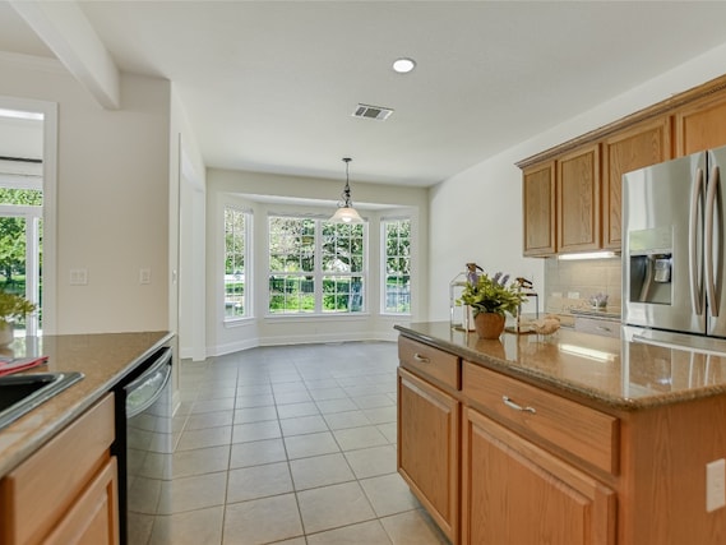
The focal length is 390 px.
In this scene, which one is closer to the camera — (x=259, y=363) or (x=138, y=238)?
(x=138, y=238)

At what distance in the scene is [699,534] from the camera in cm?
96

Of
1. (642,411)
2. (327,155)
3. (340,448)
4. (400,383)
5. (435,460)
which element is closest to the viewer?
(642,411)

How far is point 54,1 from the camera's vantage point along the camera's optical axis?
79.0 inches

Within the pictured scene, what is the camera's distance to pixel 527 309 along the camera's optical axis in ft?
14.6

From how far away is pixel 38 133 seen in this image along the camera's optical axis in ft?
12.6

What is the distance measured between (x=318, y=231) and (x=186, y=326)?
103 inches

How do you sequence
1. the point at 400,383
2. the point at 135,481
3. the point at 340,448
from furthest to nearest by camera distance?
the point at 340,448 → the point at 400,383 → the point at 135,481

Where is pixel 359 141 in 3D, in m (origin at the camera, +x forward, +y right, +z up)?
(4.41, -0.04, 1.48)

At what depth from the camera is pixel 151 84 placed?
3033 mm

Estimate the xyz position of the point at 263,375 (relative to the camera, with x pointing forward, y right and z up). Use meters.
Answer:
(4.66, -1.17, -1.22)

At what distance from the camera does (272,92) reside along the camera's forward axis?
3.27 metres

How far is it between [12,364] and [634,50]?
358cm

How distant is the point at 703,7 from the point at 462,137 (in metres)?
2.28

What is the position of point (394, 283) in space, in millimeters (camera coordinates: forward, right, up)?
(7066, 583, -208)

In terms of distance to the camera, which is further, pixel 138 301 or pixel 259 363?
pixel 259 363

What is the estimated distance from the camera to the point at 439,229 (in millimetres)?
6296

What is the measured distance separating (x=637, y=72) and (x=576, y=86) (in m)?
0.40

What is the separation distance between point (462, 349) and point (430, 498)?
0.78m

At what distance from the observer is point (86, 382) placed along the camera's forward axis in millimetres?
1061

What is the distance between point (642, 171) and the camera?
2412 mm

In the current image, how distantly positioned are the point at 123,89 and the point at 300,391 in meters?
3.00
